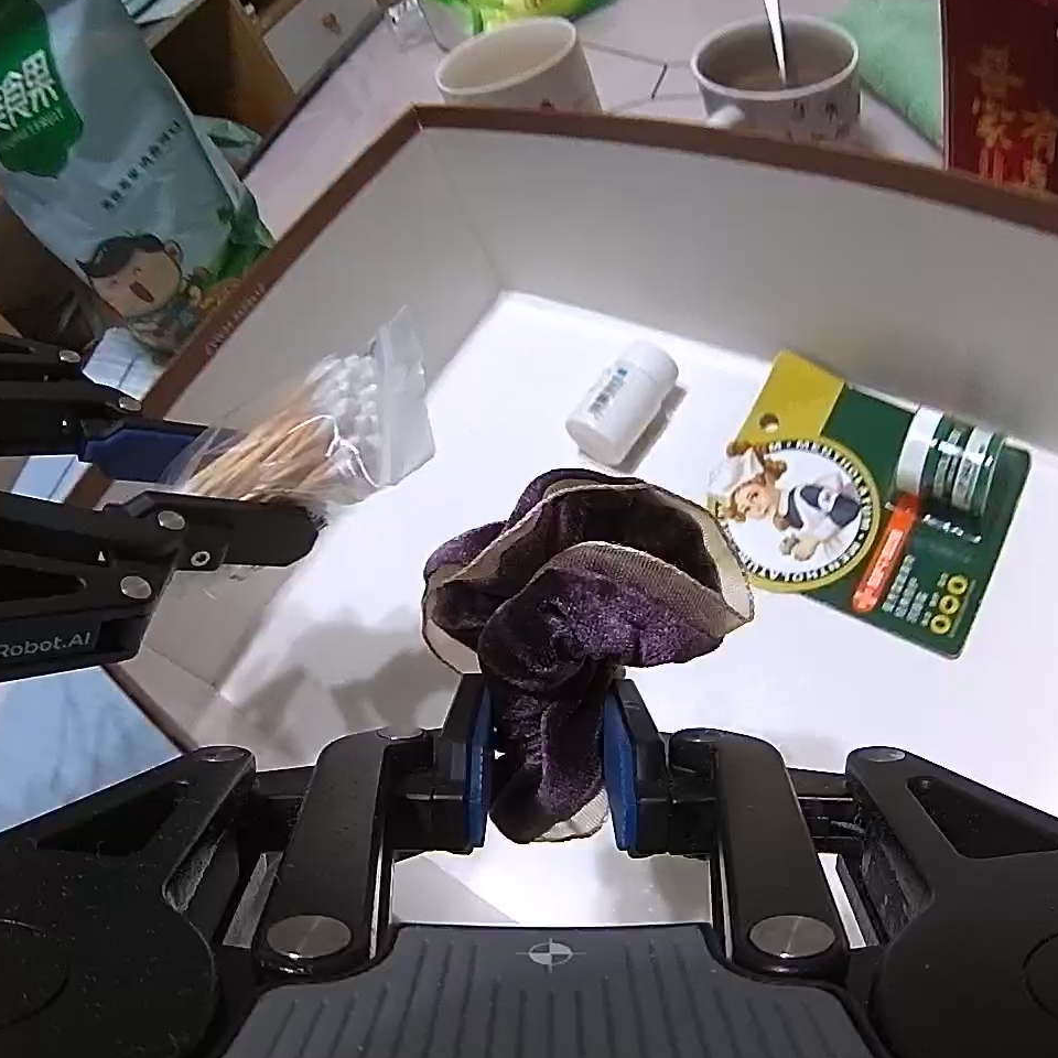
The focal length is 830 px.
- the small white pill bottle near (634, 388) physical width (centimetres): 2.7
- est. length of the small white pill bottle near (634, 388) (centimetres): 5.2
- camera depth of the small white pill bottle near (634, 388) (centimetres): 32.0
